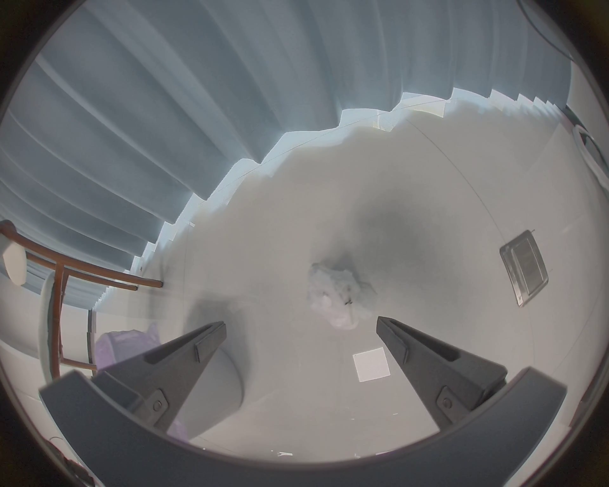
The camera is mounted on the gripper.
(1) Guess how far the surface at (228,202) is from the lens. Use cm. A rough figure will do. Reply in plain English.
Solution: In camera coordinates, the surface at (228,202) has a depth of 46cm.
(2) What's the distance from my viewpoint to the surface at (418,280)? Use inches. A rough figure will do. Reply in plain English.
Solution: Relative to the camera, the surface at (418,280) sits at a depth of 9in.
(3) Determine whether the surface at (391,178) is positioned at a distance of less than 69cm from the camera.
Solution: Yes.
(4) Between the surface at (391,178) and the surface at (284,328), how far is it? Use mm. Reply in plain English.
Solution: In the real scene, the surface at (284,328) and the surface at (391,178) are separated by 361mm, point to point.
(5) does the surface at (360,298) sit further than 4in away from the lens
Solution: Yes.
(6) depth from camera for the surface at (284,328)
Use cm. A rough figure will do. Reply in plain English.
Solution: Relative to the camera, the surface at (284,328) sits at a depth of 28cm.
